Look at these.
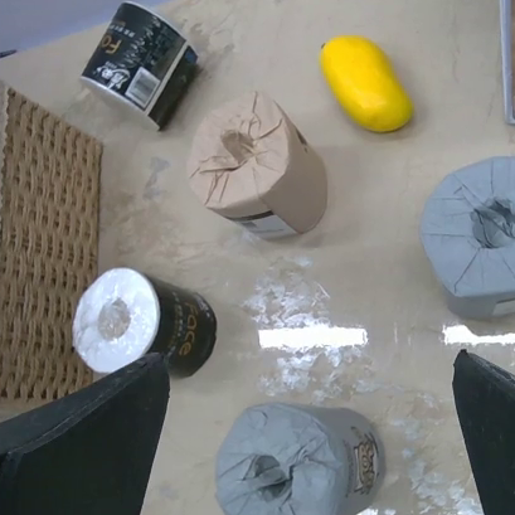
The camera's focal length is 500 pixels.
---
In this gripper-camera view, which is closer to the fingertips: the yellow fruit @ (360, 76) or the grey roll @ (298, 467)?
The grey roll.
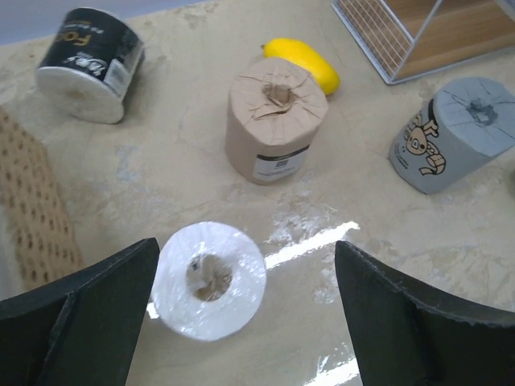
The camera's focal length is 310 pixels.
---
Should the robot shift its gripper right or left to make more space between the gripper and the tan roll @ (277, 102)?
Left.
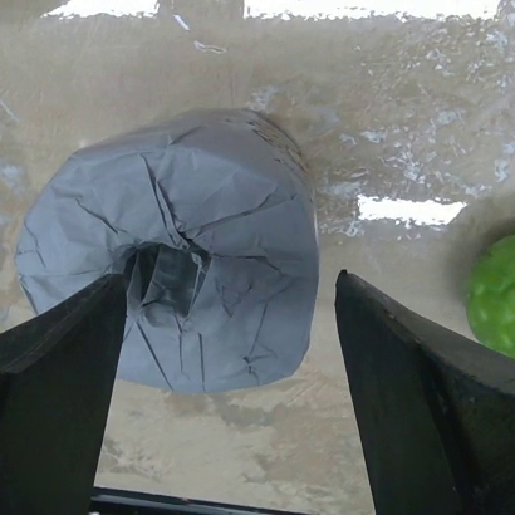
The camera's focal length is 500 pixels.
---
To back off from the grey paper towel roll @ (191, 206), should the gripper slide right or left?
Right.
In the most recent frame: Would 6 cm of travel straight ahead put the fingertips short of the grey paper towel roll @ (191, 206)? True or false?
False.
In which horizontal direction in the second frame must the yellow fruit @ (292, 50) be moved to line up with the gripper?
Left.
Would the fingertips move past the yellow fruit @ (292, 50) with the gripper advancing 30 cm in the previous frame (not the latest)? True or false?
False.
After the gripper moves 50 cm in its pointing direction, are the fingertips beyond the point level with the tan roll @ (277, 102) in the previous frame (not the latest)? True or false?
True.
